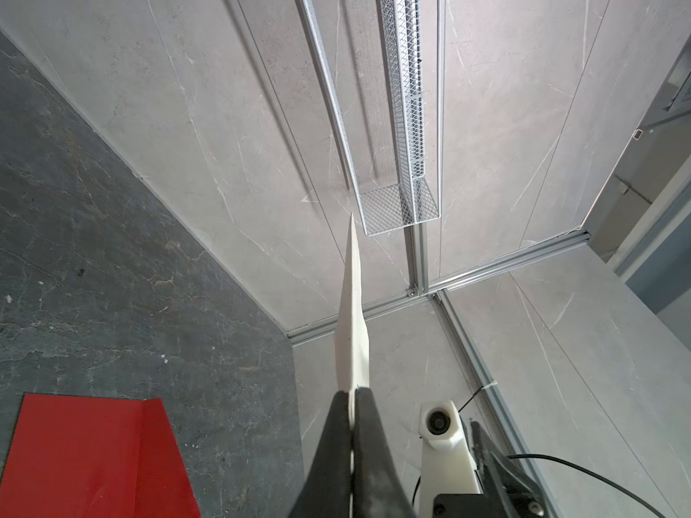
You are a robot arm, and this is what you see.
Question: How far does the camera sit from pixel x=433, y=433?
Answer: Roughly 7.9 cm.

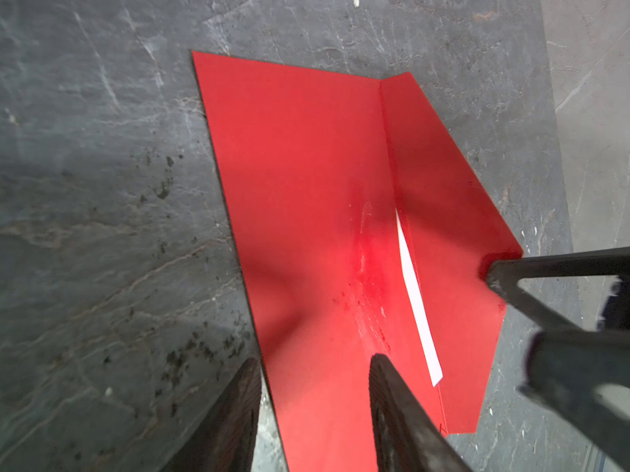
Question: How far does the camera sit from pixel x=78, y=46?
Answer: Roughly 7.7 cm.

